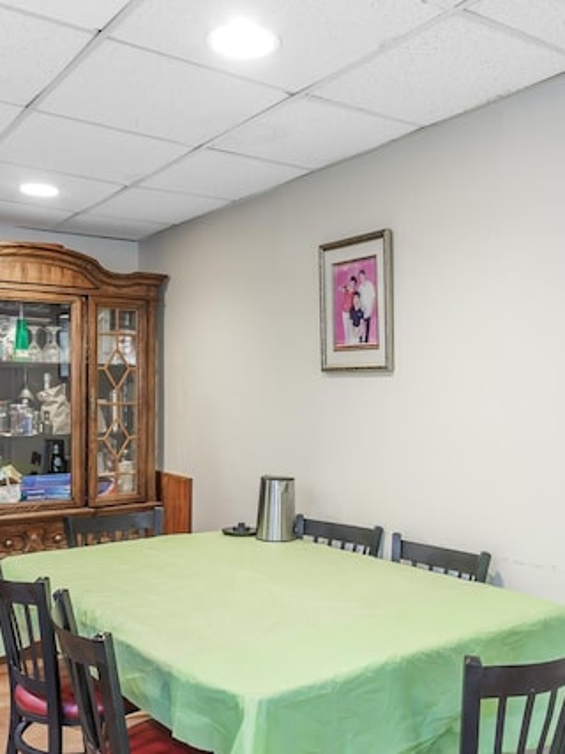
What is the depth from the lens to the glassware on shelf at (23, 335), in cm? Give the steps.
Edge pixels: (21, 306), (18, 358)
Real span parallel to the image plane ≈ 27.5 cm
Apparent span = √((21 - 18)² + (358 - 306)²) = 52 px
Focal length ≈ 760 px
Distance from the camera = focal length × real span / apparent span = 760 × 27.5 / 52 = 401.9 cm
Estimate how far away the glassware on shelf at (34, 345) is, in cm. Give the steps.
Edge pixels: (36, 325), (33, 361)
Real span parallel to the image plane ≈ 19.2 cm
Apparent span = √((36 - 33)² + (361 - 325)²) = 36 px
Distance from the camera = focal length × real span / apparent span = 760 × 19.2 / 36 = 405.3 cm
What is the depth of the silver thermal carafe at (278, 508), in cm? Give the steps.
Edge pixels: (277, 475), (275, 542)
Real span parallel to the image plane ≈ 26.0 cm
Apparent span = √((277 - 275)² + (542 - 475)²) = 67 px
Distance from the camera = focal length × real span / apparent span = 760 × 26.0 / 67 = 294.9 cm
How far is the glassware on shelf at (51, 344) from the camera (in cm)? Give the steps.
Edge pixels: (53, 326), (51, 363)
Real span parallel to the image plane ≈ 19.9 cm
Apparent span = √((53 - 51)² + (363 - 326)²) = 37 px
Distance from the camera = focal length × real span / apparent span = 760 × 19.9 / 37 = 408.8 cm
